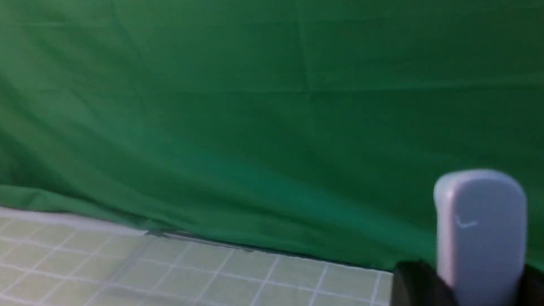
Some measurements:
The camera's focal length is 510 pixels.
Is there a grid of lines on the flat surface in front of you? Yes, there is.
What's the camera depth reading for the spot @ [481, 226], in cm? Maybe 10.6 centimeters.
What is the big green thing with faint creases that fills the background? It looks like a sheet of green fabric hung as a backdrop.
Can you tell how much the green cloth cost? No, I can't tell its price from a photo.
